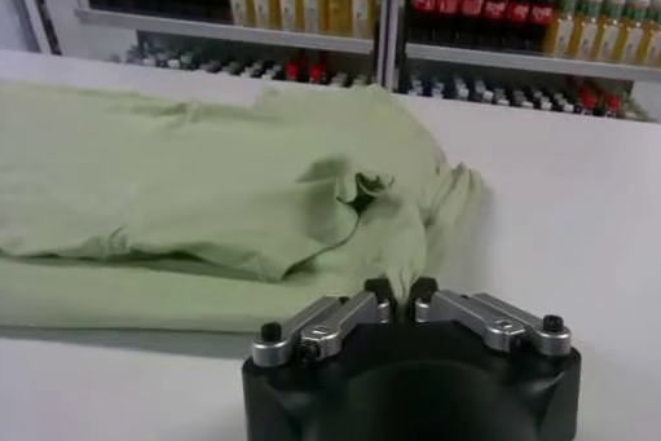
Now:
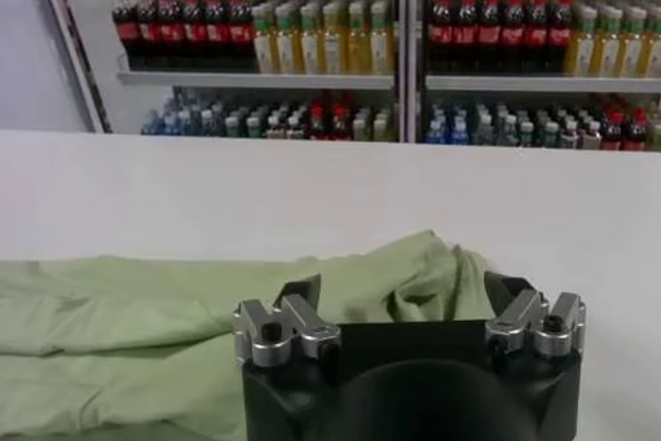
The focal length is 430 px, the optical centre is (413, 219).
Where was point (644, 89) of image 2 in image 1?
[618, 76]
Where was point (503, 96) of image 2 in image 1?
[482, 71]
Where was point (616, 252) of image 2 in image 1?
[586, 198]
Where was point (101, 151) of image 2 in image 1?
[57, 73]
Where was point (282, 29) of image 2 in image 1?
out of view
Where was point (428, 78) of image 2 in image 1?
[408, 45]
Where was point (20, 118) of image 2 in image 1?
out of view
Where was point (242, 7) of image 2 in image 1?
out of view
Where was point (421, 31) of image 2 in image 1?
out of view
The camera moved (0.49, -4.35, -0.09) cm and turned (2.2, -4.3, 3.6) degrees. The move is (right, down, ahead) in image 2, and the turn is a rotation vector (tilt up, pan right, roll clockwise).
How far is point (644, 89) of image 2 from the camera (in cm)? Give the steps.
In image 1: (618, 76)
Lens distortion: small
Corrected for the turn = (618, 76) rotated by (-2.2, 4.3, -3.6) degrees = (647, 75)
Shift in y = 75 - 89 = -14 px
Pixels from centre = 75 - 219 = -144 px
Depth = (focal length × move down - pixels from centre × move ahead) / shift = (430 × (-4.35) - (-144) × (-0.09)) / (-14) = (-1870.5 - 12.96) / (-14) = -1883.46 / (-14) = 134.5 cm
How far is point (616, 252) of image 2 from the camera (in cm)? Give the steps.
In image 1: (586, 198)
Lens distortion: small
Corrected for the turn = (586, 198) rotated by (-2.2, 4.3, -3.6) degrees = (623, 202)
Shift in y = 202 - 252 = -50 px
Pixels from centre = 202 - 219 = -17 px
Depth = (focal length × move down - pixels from centre × move ahead) / shift = (430 × (-4.35) - (-17) × (-0.09)) / (-50) = (-1870.5 - 1.53) / (-50) = -1872.03 / (-50) = 37.4 cm
